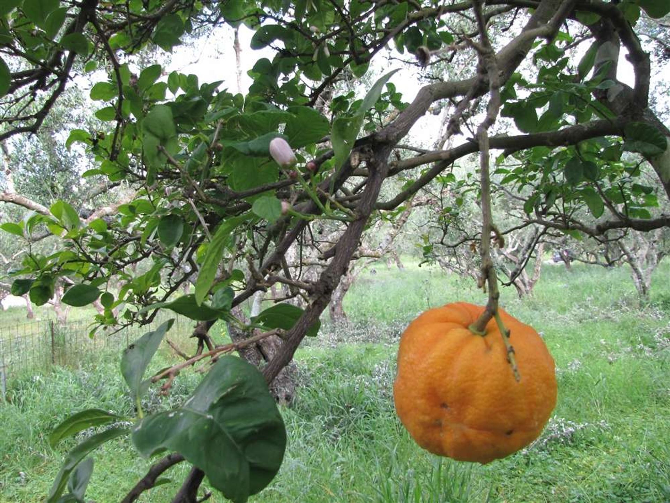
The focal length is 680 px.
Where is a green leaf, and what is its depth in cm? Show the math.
Position in the image: (354, 123)
Opposite edges: (335, 167), (393, 70)
Span in the image = √((393 − 335)² + (167 − 70)²) = 113 px
Actual span ≈ 8.0 cm
Distance = focal length × actual span / span in the image = 680 × 8.0 / 113 = 48.1 cm
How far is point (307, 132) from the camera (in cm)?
55.8
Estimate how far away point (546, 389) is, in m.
0.471
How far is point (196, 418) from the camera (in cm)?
37.9
